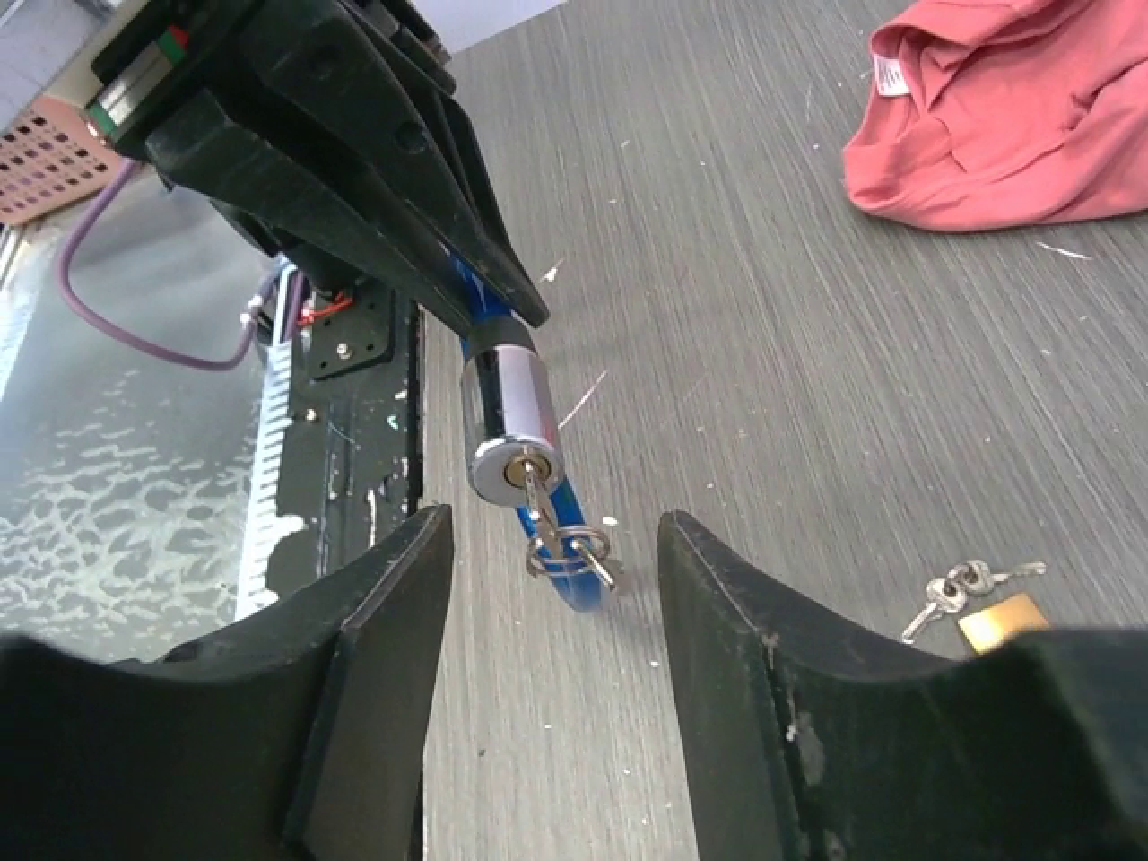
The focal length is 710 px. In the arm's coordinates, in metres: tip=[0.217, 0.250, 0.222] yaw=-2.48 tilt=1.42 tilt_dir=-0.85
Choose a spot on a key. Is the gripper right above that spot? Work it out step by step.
Key: pixel (946, 596)
Going straight down, the gripper lands at: (711, 701)
Offset right in the image ≈ 0.106 m
Offset up in the image ≈ 0.035 m
Image right, in the arm's axes = (cos(yaw), sin(yaw)) = (cos(-2.48), sin(-2.48)) = (-0.789, -0.614)
Image up, in the arm's axes = (-sin(yaw), cos(yaw)) = (0.614, -0.789)
Move = offset right × image right + offset up × image up = 0.106 × (-0.789, -0.614) + 0.035 × (0.614, -0.789) = (-0.062, -0.093) m
Target = tip + move = (0.217, 0.250) + (-0.062, -0.093) = (0.155, 0.157) m
Length of the move = √((-0.062)² + (-0.093)²) = 0.112 m
Lined up (within 0.02 m)? 0.112 ≥ 0.02, so no
